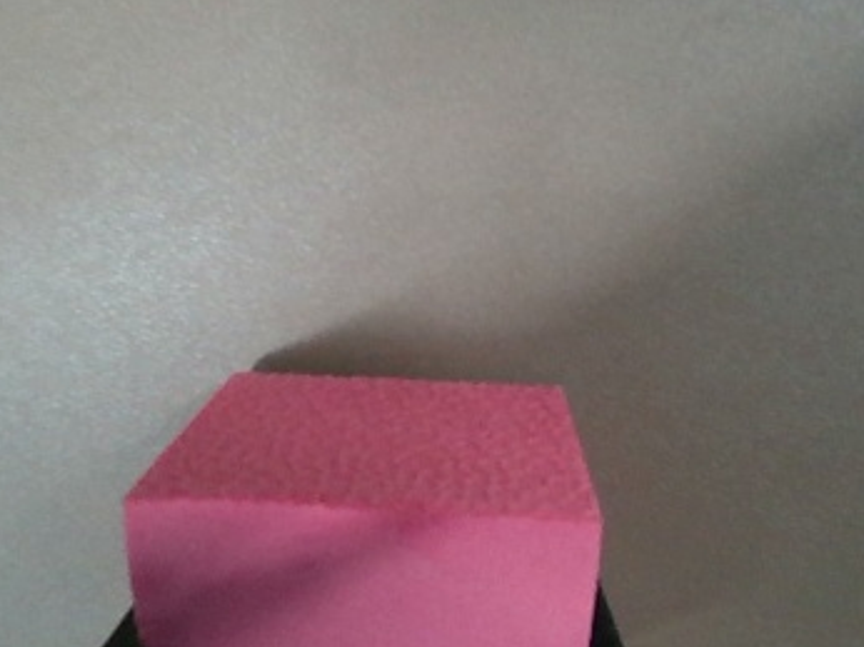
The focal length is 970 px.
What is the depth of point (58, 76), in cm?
17.7
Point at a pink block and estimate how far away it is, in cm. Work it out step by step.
Location: (365, 555)
Endpoints: (138, 622), (588, 622)
Span in pixels = 588 - 138 = 450 px
Actual span ~ 5.8 cm
Distance from the camera = focal length * actual span / span in pixels = 970 * 5.8 / 450 = 12.5 cm
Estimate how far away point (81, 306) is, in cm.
18.4
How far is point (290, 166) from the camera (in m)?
0.18
